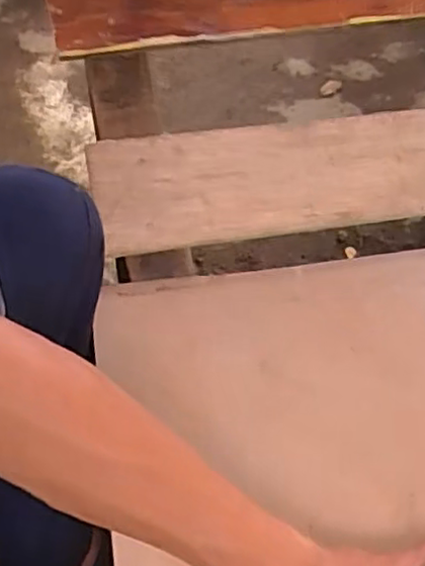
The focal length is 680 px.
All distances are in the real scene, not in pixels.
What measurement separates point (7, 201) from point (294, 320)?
0.27 metres

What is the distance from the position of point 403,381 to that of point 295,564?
0.22 metres

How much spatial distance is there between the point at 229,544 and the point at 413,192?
1.231ft

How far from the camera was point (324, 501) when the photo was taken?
51.8 cm

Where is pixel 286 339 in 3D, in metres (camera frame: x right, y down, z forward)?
(0.065, 0.048, 0.593)

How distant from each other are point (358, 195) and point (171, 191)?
17.4 cm

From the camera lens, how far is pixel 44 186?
0.49m

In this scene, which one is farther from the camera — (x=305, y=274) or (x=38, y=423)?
(x=305, y=274)

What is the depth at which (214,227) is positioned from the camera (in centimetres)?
59.8

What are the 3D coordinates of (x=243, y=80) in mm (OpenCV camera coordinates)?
(61, -397, 1314)

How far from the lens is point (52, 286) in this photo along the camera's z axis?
49.4cm

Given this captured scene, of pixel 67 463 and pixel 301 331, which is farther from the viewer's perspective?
pixel 301 331

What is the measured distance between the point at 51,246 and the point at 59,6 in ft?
0.77

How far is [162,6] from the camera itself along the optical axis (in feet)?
2.00

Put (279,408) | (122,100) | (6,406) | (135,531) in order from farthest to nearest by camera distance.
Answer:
(122,100), (279,408), (135,531), (6,406)

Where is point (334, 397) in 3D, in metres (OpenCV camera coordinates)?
(0.103, 0.096, 0.572)

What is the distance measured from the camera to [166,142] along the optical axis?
599 mm

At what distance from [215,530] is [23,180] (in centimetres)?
27.1

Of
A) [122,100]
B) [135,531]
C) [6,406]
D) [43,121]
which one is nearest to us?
[6,406]

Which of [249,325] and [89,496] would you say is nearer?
[89,496]

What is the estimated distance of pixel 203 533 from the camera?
395 millimetres

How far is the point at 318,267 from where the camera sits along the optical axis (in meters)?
0.63

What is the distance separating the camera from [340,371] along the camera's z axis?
58.4cm
